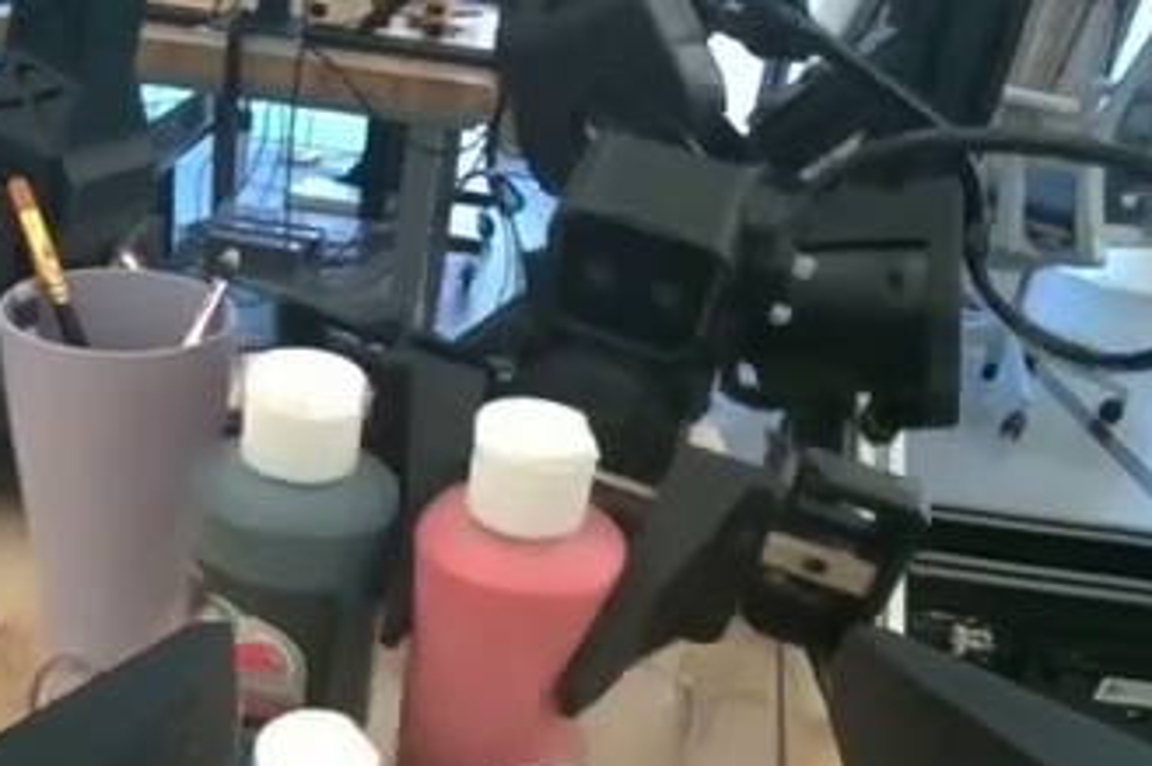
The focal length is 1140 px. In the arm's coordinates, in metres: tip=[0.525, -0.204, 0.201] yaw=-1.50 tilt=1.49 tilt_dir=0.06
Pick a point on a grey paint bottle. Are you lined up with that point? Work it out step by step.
Grey paint bottle: at (292, 491)
Spot straight below the gripper: below the picture
Offset right in the picture ≈ -0.037 m
Offset up in the picture ≈ 0.139 m
Picture right, in the arm's axes = (cos(yaw), sin(yaw)) = (cos(-1.50), sin(-1.50)) = (0.071, -0.997)
Picture up, in the arm's axes = (-sin(yaw), cos(yaw)) = (0.997, 0.071)
Move = offset right * picture right + offset up * picture up = -0.037 * (0.071, -0.997) + 0.139 * (0.997, 0.071) = (0.136, 0.047) m
Target = tip + move = (0.525, -0.204) + (0.136, 0.047) = (0.661, -0.157) m
Length of the move = sqrt(0.136^2 + 0.047^2) = 0.144 m
Lined up (within 0.02 m)? 0.144 >= 0.02, so no
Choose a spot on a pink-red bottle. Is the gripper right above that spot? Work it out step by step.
Pink-red bottle: at (516, 547)
Spot straight below the gripper: below the picture
Offset right in the picture ≈ 0.013 m
Offset up in the picture ≈ 0.124 m
Picture right, in the arm's axes = (cos(yaw), sin(yaw)) = (cos(-1.50), sin(-1.50)) = (0.071, -0.997)
Picture up, in the arm's axes = (-sin(yaw), cos(yaw)) = (0.997, 0.071)
Move = offset right * picture right + offset up * picture up = 0.013 * (0.071, -0.997) + 0.124 * (0.997, 0.071) = (0.125, -0.004) m
Target = tip + move = (0.525, -0.204) + (0.125, -0.004) = (0.650, -0.208) m
Length of the move = sqrt(0.125^2 + (-0.004)^2) = 0.125 m
Lined up (within 0.02 m)? 0.125 >= 0.02, so no
